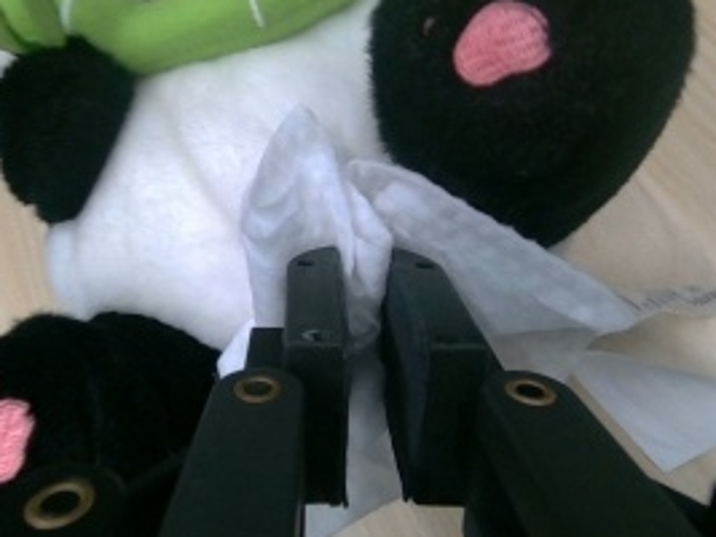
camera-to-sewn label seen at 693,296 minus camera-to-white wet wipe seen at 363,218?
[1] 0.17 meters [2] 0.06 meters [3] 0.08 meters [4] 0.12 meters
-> [3] 0.08 meters
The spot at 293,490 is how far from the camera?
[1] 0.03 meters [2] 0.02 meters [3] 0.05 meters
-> [3] 0.05 meters
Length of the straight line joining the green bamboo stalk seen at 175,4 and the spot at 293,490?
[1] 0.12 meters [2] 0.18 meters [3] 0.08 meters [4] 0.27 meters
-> [1] 0.12 meters
